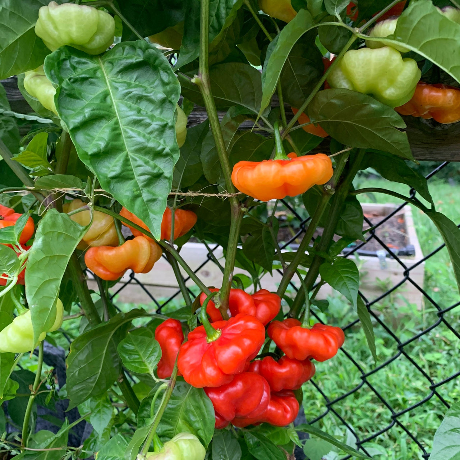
> For a two-finger grasp, how wide is the glossy green leaf located at 122,120, in centimeters?
Around 6.3 cm.
> Find the distance between the lobed red pepper located at 221,351 and the camera. Measure in centimeters.
Around 39.6 cm.
> So how long's the orange pepper located at 282,176, in centimeters?
Around 5.6 cm.
> Actual length of the green pepper located at 377,75, please. Measure in centimeters.
Around 5.0 cm.
> From the green pepper located at 377,75, how far is the orange pepper located at 282,176, in centimeters?
Around 8.6 cm.
> The wrinkled orange pepper located at 123,258 vs the orange pepper located at 282,176, which is nearer the lens?
The orange pepper.
